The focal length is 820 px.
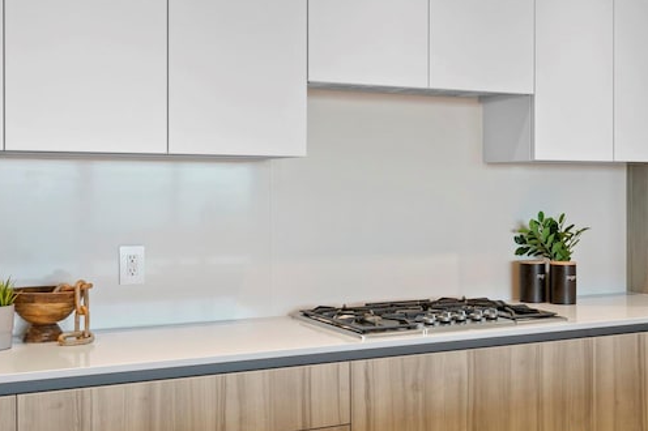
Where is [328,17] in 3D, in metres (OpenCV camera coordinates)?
(0.01, -0.60, 2.46)

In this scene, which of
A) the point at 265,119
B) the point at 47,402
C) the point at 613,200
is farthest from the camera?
the point at 613,200

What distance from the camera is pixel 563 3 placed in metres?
2.85

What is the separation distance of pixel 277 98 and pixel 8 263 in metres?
0.92

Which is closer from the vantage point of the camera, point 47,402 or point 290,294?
point 47,402

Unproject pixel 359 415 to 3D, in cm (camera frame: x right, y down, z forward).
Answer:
(10, 55, 225)

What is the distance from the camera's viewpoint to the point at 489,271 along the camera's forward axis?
313 centimetres

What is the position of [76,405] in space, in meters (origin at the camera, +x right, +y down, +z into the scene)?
(-0.58, 0.45, 1.94)

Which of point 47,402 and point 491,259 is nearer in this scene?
point 47,402

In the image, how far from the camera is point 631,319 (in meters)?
2.69

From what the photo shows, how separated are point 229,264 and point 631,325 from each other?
1.35 metres

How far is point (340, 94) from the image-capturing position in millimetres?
2831

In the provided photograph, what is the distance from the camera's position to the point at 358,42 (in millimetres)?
2510

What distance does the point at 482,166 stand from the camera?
122 inches

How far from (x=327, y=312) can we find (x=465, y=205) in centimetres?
75

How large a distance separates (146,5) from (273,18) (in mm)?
370

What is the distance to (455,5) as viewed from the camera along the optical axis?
8.69ft

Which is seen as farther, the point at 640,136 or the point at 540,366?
the point at 640,136

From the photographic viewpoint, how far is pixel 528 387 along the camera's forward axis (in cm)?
250

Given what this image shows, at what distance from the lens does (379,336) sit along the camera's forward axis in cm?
230

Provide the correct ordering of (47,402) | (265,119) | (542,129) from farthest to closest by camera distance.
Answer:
(542,129)
(265,119)
(47,402)

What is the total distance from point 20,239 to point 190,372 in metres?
0.72

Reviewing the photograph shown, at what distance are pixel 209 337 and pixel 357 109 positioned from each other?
99cm
